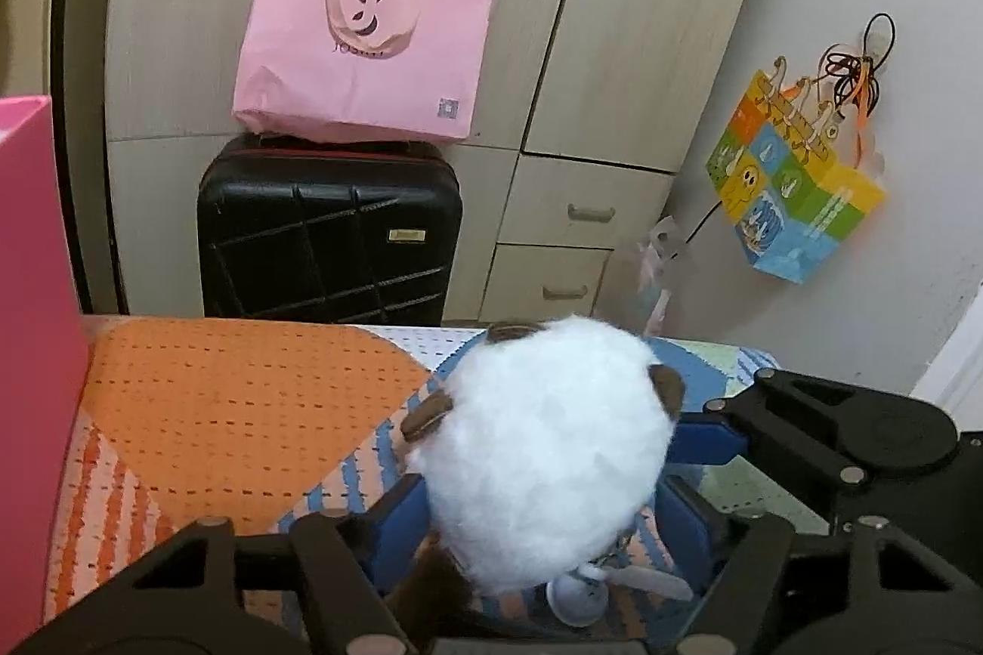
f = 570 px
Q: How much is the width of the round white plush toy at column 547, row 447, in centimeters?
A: approx. 6.7 cm
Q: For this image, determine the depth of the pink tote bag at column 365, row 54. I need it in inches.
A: approx. 24.4 in
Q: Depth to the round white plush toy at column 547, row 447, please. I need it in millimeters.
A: approx. 139 mm
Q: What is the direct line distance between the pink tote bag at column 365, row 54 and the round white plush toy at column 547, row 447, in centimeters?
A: approx. 66.3 cm
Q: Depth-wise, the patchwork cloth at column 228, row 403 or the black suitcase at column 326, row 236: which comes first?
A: the patchwork cloth
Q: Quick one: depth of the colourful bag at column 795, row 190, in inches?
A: approx. 26.1 in
